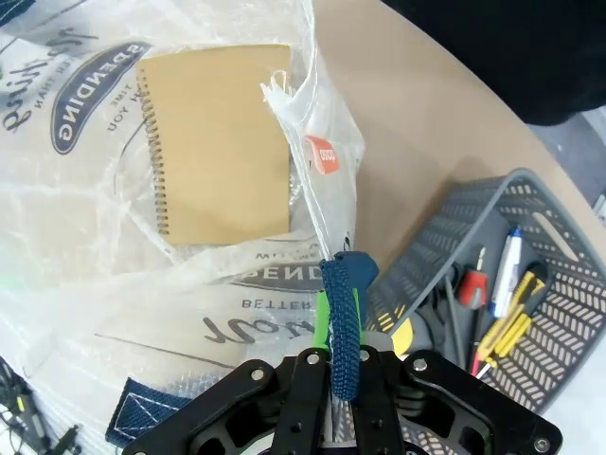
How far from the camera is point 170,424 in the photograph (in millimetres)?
77

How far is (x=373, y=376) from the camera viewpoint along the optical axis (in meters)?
0.095

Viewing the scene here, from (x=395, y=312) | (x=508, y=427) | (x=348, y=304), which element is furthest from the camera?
(x=395, y=312)

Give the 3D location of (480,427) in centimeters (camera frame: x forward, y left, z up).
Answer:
(7.2, -4.8, -4.9)

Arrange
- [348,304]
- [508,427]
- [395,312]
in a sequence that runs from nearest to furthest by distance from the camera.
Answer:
[508,427], [348,304], [395,312]

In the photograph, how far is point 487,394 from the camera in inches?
3.11

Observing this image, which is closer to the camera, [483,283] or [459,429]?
[459,429]

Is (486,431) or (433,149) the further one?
(433,149)

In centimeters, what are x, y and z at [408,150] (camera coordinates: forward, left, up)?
(36.4, -12.4, 9.8)

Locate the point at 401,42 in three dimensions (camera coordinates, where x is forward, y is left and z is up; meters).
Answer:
(0.357, -0.125, 0.235)

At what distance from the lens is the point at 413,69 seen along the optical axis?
35.7cm

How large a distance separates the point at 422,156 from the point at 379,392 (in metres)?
0.328

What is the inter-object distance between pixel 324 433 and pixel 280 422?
0.011 m

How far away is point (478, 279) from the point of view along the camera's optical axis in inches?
13.94

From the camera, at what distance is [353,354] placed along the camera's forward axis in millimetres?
99

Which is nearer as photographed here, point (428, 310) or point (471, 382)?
point (471, 382)

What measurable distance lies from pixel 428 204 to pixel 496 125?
0.436 feet

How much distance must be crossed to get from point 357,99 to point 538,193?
21.9 cm

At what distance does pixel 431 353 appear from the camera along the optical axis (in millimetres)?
101

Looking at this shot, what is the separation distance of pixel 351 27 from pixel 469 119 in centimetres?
17.9

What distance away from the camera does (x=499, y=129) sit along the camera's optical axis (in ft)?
1.145

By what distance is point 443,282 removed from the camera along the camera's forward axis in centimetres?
36.3

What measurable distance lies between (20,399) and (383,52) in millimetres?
883
